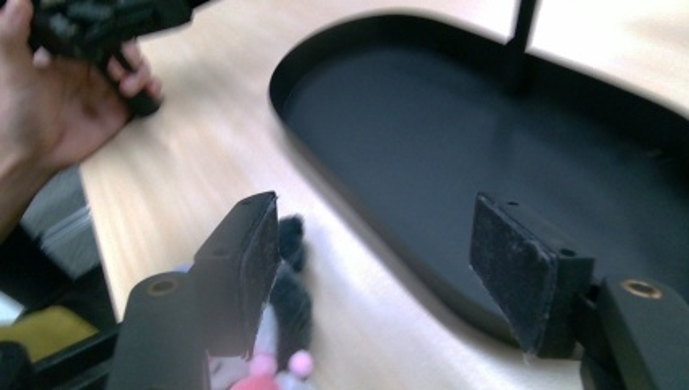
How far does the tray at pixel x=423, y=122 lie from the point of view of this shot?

About 247 mm.

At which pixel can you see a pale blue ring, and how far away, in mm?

I'd need a view that shows the pale blue ring, and this one doesn't.

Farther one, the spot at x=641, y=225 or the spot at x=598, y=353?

The spot at x=641, y=225.

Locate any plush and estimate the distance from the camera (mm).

x=288, y=304, 170 mm

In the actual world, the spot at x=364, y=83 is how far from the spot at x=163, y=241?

About 190 mm.

